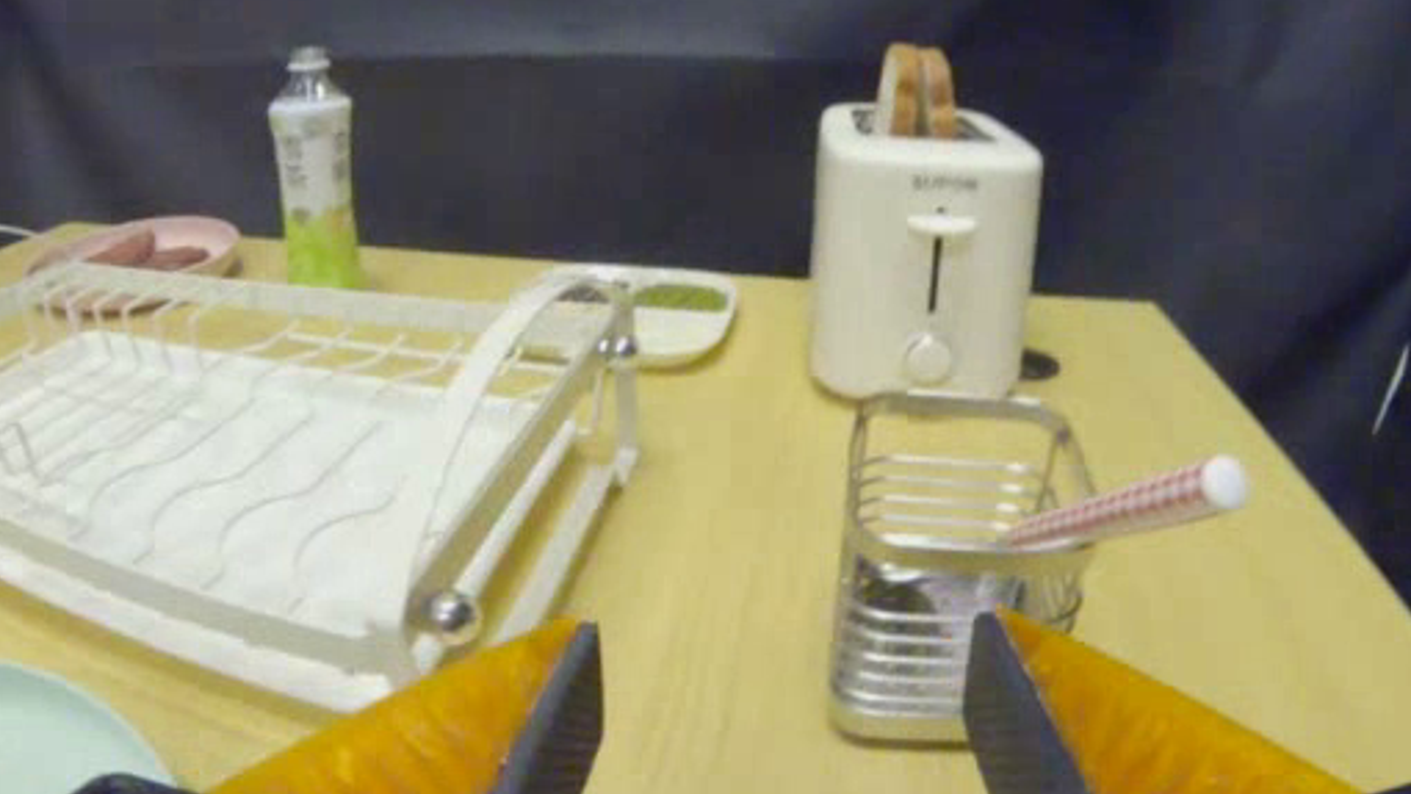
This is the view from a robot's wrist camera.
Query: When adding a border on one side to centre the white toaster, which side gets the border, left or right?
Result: right
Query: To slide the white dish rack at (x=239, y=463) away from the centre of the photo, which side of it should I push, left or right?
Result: right
